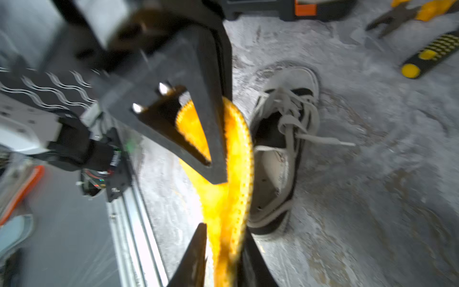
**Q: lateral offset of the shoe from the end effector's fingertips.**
Right by 64 millimetres.

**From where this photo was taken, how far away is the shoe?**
170 millimetres.

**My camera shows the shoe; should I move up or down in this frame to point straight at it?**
Up.

